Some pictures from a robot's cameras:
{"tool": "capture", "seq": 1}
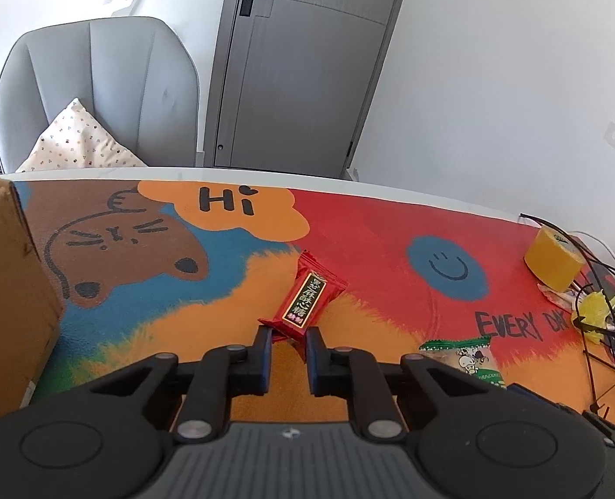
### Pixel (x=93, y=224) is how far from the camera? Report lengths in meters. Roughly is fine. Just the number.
0.22

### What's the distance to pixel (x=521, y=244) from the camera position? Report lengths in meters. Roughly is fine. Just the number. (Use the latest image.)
0.38

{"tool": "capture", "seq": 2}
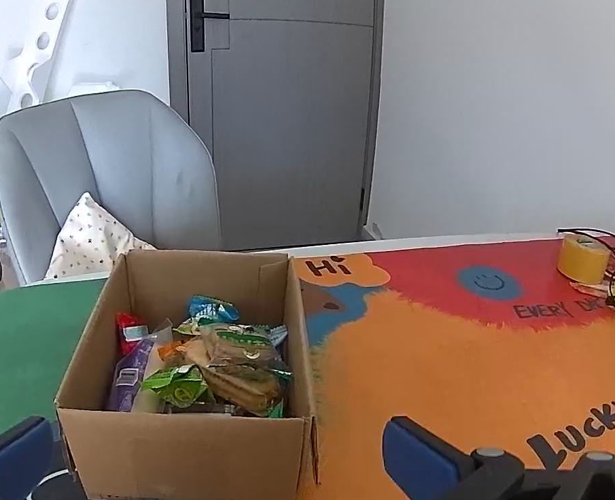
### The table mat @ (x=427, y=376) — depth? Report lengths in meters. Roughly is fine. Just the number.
0.45

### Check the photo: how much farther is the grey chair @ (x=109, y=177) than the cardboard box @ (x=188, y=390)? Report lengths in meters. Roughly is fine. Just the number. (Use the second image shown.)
0.59

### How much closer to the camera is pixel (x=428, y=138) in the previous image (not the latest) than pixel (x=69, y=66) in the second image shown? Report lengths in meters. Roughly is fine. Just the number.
0.45

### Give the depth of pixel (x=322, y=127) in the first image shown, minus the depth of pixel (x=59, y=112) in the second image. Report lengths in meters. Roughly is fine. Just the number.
0.84

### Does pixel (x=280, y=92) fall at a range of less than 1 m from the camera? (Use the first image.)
no

